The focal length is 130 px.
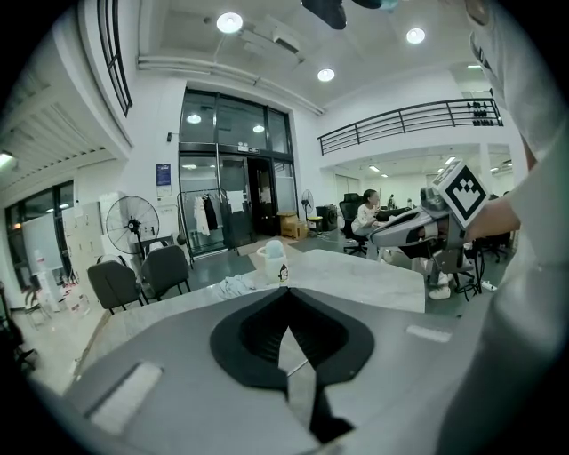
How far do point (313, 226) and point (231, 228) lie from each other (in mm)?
2288

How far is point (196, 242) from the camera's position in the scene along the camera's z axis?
2788 millimetres

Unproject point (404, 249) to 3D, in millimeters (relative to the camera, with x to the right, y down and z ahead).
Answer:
(181, 39, 164)

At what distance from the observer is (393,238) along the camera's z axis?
166 millimetres

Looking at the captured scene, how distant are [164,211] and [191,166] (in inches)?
47.85

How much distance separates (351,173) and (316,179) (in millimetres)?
2682

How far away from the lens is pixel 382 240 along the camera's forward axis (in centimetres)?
17.7

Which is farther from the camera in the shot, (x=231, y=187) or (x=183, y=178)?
(x=231, y=187)

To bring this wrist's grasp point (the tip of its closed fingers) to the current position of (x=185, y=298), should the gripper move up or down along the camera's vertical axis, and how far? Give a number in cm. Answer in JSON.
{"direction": "down", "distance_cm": 24.4}

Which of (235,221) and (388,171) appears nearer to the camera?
(235,221)

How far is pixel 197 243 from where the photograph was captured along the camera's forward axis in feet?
9.200

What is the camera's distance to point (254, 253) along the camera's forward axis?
2872 mm

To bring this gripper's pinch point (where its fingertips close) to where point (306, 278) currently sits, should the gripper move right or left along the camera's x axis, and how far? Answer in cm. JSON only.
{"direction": "right", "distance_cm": 7.5}

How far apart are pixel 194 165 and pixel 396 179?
7.870 meters

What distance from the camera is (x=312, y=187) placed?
4.608 m

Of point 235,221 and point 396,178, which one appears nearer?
point 235,221

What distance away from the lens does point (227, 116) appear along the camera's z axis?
9.632 ft

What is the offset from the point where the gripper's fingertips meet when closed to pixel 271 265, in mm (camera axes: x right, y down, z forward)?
(-63, 98, 362)

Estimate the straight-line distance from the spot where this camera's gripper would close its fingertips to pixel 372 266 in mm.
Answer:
605

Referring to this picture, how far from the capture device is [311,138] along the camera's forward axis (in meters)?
4.518

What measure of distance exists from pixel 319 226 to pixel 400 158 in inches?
143.08

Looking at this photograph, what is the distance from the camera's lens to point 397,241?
162 mm

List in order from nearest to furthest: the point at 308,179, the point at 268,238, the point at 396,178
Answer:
the point at 268,238
the point at 308,179
the point at 396,178

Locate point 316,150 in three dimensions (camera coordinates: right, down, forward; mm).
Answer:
(1124, -2812, 4705)

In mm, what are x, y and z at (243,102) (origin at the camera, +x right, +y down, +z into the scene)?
(-1322, -3687, 3130)

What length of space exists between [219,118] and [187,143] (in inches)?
46.28

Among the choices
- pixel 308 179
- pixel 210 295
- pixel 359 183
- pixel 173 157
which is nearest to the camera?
pixel 210 295
